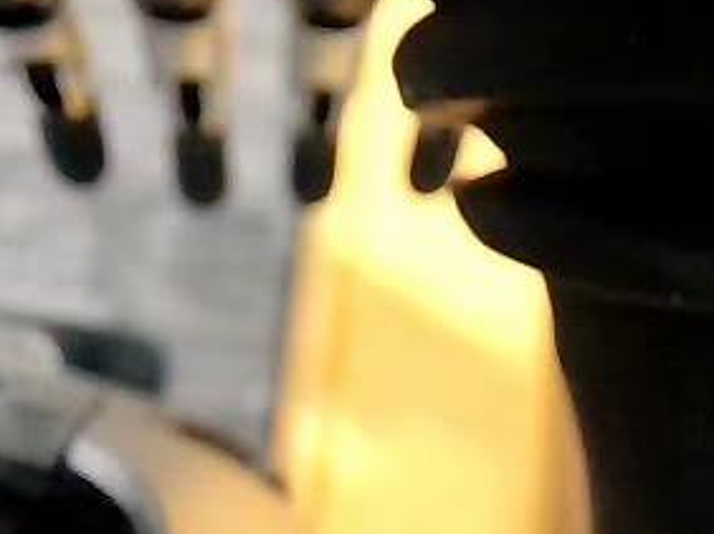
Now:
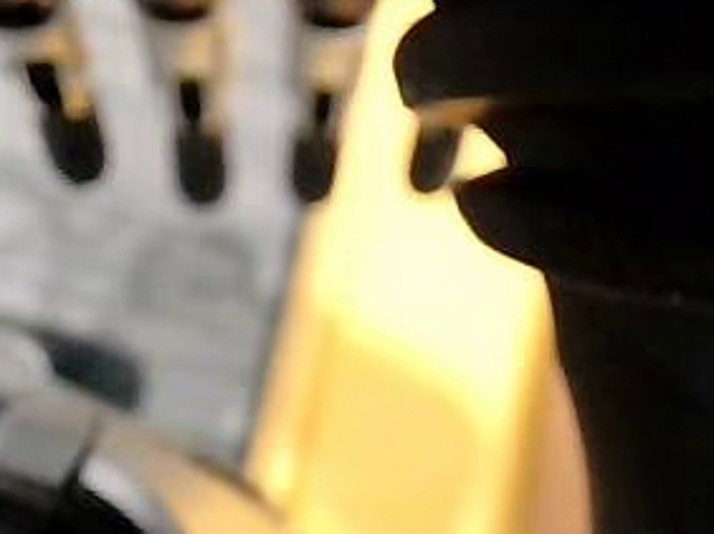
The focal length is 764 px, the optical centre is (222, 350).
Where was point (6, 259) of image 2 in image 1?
[15, 257]
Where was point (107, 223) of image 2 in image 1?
[111, 210]
